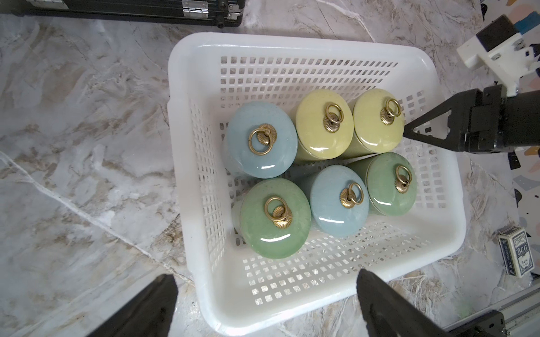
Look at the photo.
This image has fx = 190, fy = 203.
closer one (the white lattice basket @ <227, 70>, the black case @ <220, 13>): white lattice basket
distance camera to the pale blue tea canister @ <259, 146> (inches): 7.4
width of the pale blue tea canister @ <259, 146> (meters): 0.076
